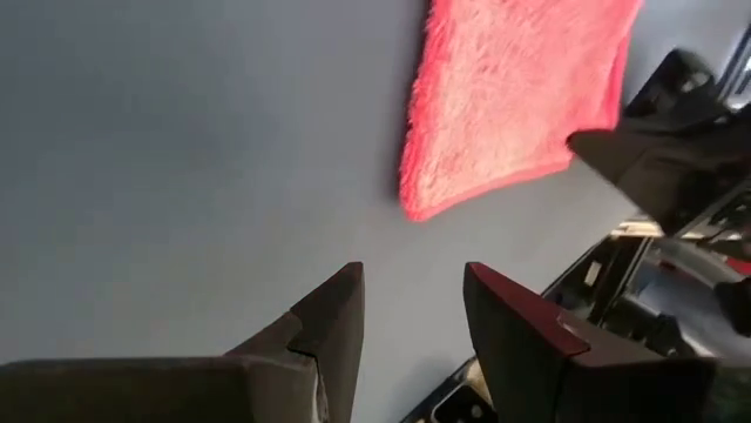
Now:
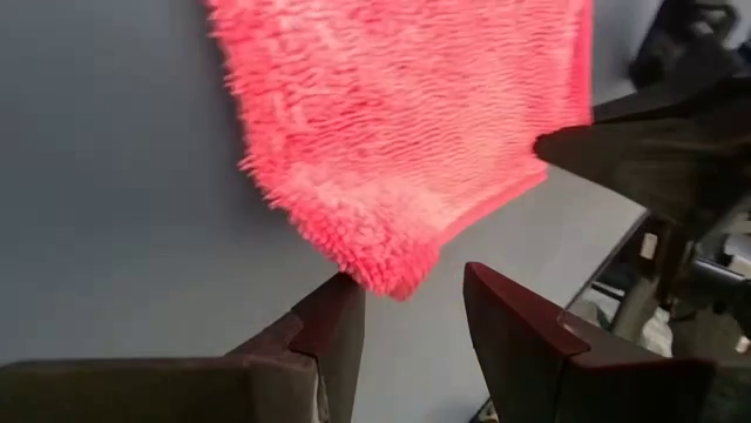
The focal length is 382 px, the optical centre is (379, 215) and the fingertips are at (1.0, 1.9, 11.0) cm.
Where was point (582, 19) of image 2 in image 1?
[622, 44]
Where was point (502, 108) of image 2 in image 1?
[553, 103]
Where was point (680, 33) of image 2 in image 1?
[671, 86]
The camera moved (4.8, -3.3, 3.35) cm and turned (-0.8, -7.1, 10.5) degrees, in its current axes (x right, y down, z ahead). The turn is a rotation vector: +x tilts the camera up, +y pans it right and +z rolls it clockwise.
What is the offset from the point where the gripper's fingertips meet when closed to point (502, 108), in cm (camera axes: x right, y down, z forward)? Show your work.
Same point in image 1: (553, 103)
Lens distortion: small
Corrected for the turn = (553, 103) rotated by (0.8, 7.1, -10.5) degrees = (588, 53)
Parallax in x = 588 − 502 = 86 px
Pixels from centre = 588 − 379 = 209 px
Depth = (focal length × move right − pixels from centre × move ahead) ÷ parallax = (382 × 4.8 − 209 × 3.35) ÷ 86 = (1833.6 − 700.15) ÷ 86 = 1133.45 ÷ 86 = 13.2 cm
Right of the camera = (x − centre x) × depth ÷ focal length = (502 − 379) × 13.2 ÷ 382 = 4.3 cm
Down from the camera = (y − centre y) × depth ÷ focal length = (108 − 215) × 13.2 ÷ 382 = -3.7 cm
From the fingertips = (right, down, depth) − fingertips = (4.3, -3.7, 13.2) − (1.0, 1.9, 11.0) = (3.3, -5.6, 2.2) cm
Between the fingers? no
